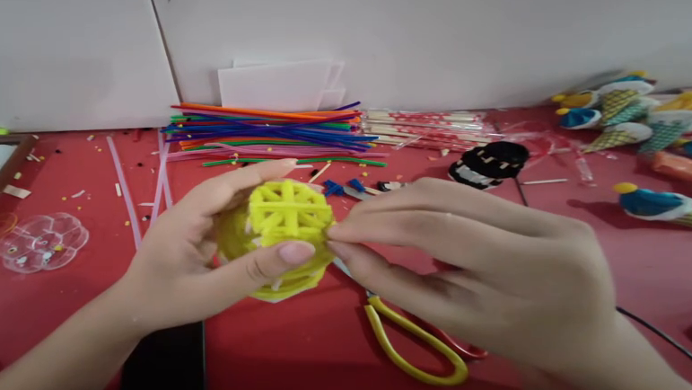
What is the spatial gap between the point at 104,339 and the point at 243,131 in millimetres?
397

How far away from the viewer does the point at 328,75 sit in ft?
1.434

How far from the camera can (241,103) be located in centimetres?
42.5

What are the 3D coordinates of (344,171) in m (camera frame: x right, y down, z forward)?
(-0.004, -0.049, 0.471)

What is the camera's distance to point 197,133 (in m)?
0.409

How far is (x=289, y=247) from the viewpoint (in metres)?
0.131

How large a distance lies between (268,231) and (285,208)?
2.0 cm

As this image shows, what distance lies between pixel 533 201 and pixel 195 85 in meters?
0.553

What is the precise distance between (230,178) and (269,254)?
0.055m

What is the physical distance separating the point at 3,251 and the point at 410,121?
2.189 ft

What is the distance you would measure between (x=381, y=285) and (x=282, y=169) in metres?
0.085

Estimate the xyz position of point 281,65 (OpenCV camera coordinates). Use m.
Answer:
(-0.088, -0.252, 0.398)

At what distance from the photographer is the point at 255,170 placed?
0.146 metres

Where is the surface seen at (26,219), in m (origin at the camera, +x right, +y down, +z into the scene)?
(-0.417, 0.050, 0.261)

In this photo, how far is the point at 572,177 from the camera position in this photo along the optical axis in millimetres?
589

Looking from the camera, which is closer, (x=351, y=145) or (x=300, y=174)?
(x=300, y=174)

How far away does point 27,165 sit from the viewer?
307 millimetres

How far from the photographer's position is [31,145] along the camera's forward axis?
32.2 centimetres

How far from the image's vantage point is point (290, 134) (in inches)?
17.92
